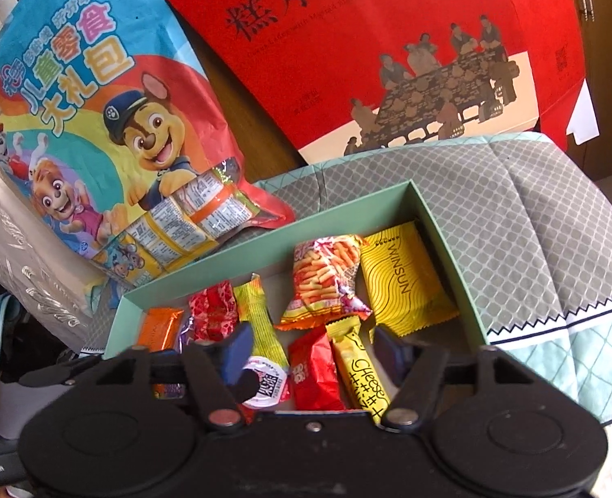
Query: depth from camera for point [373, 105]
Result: 13.4 in
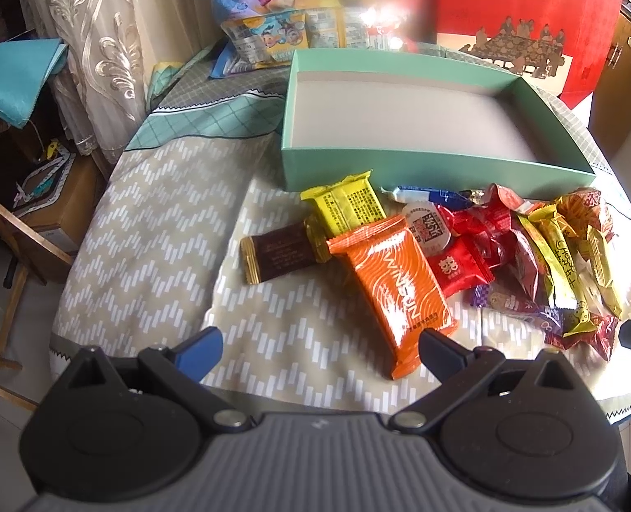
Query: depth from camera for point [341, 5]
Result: 14.3 in
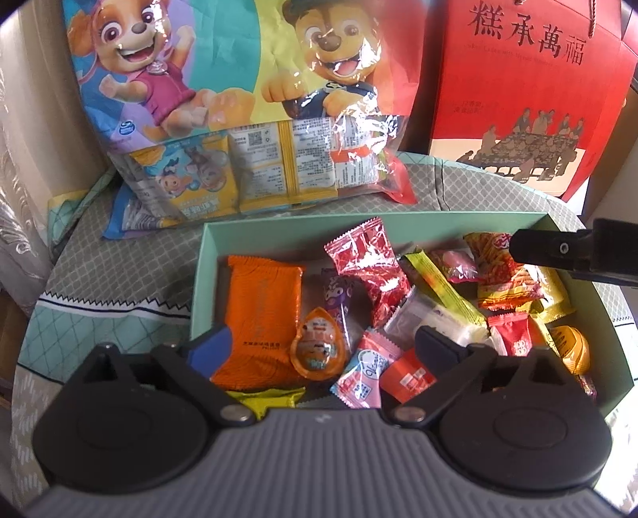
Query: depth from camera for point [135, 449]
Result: 1.6 in
